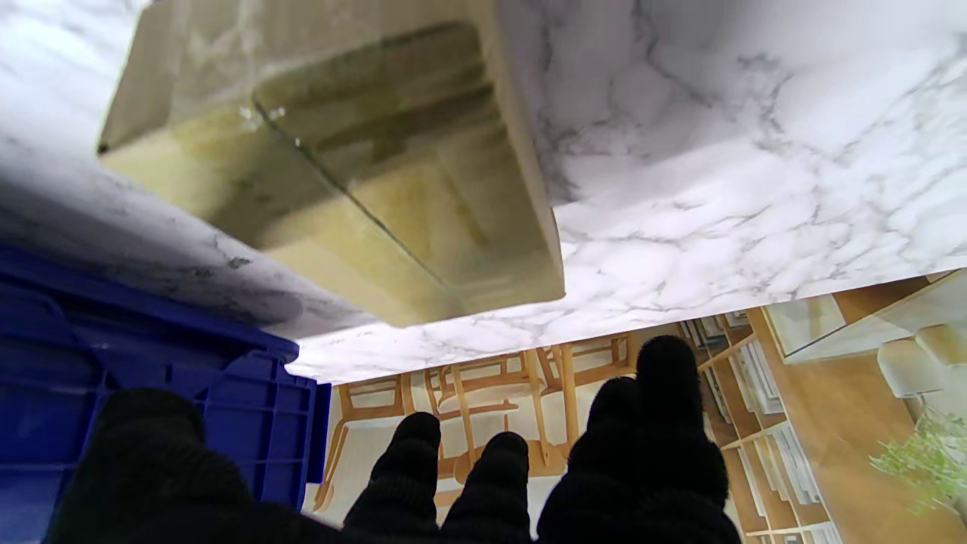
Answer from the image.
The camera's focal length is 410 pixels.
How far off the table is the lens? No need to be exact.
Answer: 11 centimeters
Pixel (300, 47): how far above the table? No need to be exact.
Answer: 4 centimeters
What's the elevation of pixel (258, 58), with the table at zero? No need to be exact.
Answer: 4 centimeters
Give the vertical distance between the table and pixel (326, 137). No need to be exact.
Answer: 5 centimeters
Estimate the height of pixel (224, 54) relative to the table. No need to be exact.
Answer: 3 centimeters
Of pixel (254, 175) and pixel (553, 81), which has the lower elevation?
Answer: pixel (553, 81)
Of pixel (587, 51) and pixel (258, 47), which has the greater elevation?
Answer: pixel (258, 47)
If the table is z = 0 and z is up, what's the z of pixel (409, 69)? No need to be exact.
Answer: 4 centimeters
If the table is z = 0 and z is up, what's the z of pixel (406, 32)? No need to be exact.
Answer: 4 centimeters
